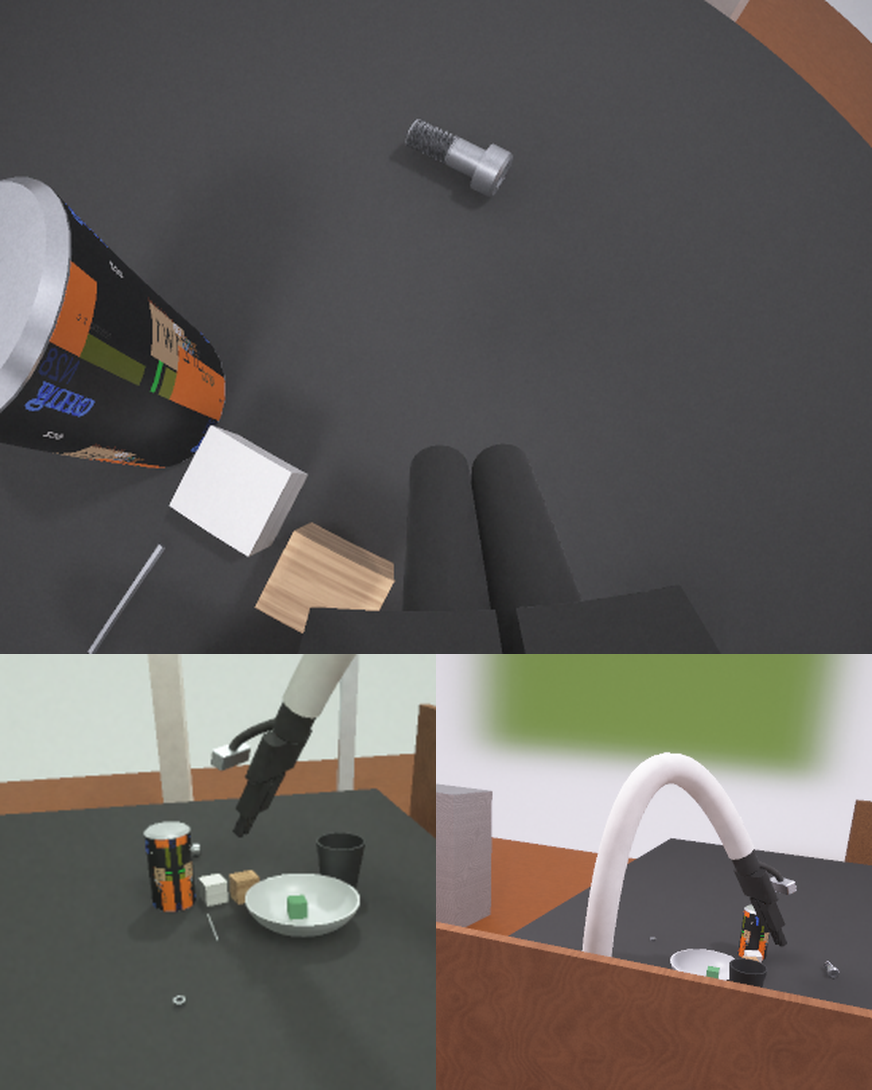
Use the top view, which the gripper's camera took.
### the move, not forward, that aims the claw at the block at pixel column 323, row 576? Answer in m. Tell me briefly.
Shift it 0.043 meters to the left and 0.054 meters down.

### How far away from the viewer does the block at pixel column 323, row 576 sit? Answer in m. Tell me briefly.
Roughly 0.138 meters.

### Q: lateral offset of the cube at pixel column 236, row 490 from the end effector's fingertips. Answer in m. Tell me briefly.
From here, 0.074 meters to the left.

